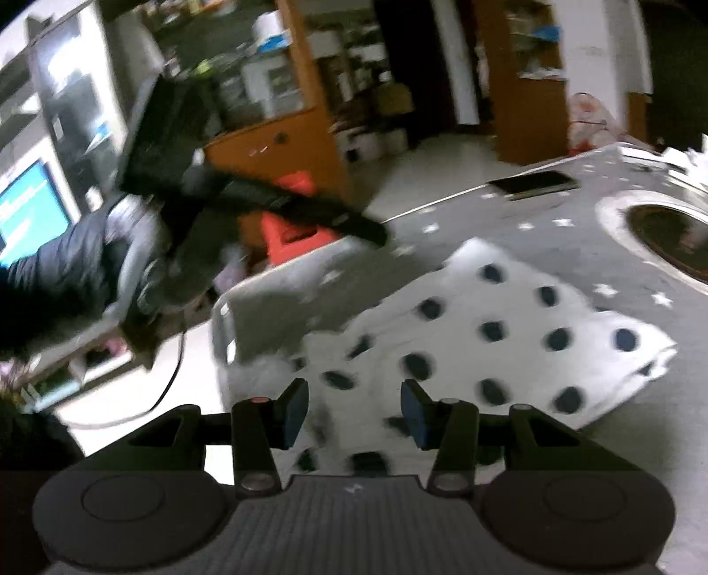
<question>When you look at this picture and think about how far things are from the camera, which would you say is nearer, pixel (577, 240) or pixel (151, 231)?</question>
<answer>pixel (151, 231)</answer>
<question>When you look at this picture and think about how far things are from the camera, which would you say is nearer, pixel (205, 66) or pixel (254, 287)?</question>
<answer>pixel (254, 287)</answer>
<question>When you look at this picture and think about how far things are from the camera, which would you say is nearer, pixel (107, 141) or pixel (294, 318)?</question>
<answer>pixel (294, 318)</answer>
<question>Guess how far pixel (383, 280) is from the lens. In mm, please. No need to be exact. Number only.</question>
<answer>343</answer>
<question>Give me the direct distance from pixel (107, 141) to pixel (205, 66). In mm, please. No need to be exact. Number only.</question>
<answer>795</answer>
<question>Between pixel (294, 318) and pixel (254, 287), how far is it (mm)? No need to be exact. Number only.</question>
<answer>104</answer>
